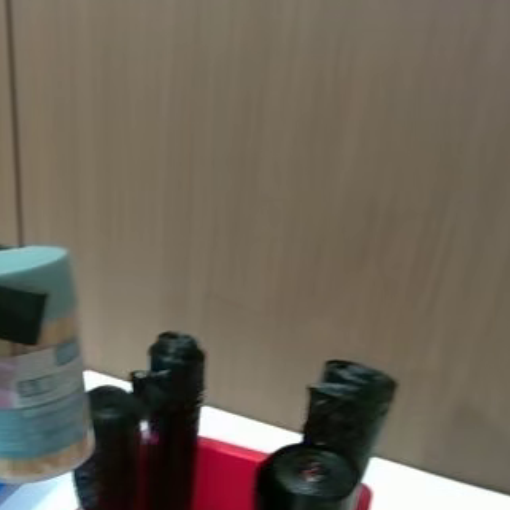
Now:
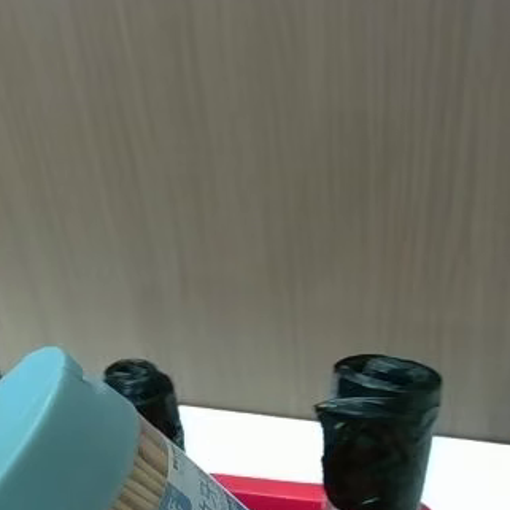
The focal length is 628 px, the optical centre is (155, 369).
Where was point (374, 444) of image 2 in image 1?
[342, 419]
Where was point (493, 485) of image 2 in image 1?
[419, 500]
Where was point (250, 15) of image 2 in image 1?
[309, 106]
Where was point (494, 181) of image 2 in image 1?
[461, 267]
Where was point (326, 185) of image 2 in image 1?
[338, 243]
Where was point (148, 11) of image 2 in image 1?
[233, 85]
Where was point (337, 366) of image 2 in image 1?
[327, 363]
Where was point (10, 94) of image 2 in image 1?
[106, 118]
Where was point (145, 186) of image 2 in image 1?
[197, 214]
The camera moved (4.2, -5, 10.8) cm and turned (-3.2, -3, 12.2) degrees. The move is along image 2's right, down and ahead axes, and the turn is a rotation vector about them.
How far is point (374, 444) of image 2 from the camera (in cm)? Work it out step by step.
Same point in image 1: (342, 419)
Lens distortion: small
Corrected for the turn = (342, 419) rotated by (3.2, 3, -12.2) degrees = (381, 340)
Shift in y = 340 - 444 = -104 px
Pixels from centre = 340 - 369 = -29 px
Depth = (focal length · move down - pixels from centre · move ahead) / shift = (628 · (-5) - (-29) · 10.8) / (-104) = (-3140 - (-313.2)) / (-104) = -2826.8 / (-104) = 27.2 cm
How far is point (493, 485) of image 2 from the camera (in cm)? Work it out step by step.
Same point in image 1: (419, 500)
Lens distortion: small
Corrected for the turn = (419, 500) rotated by (3.2, 3, -12.2) degrees = (475, 404)
Shift in y = 404 - 485 = -81 px
Pixels from centre = 404 - 369 = 35 px
Depth = (focal length · move down - pixels from centre · move ahead) / shift = (628 · (-5) - 35 · 10.8) / (-81) = (-3140 - 378) / (-81) = -3518 / (-81) = 43.4 cm
